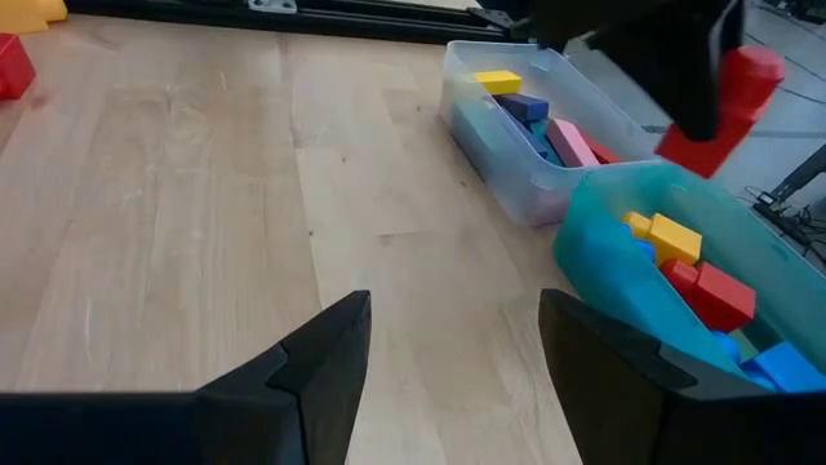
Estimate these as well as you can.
In gripper-forward terms, how far away is the blue block at x=781, y=363 from the tips? Give it in cm. Just the number.
11.1
How far in front of the end effector tip, along its axis, is the yellow brick at x=675, y=240? Give it in cm. Just the number.
19.4
How far apart are the jaw tips and the yellow block at x=500, y=82? Give it in cm. Just the number.
34.2
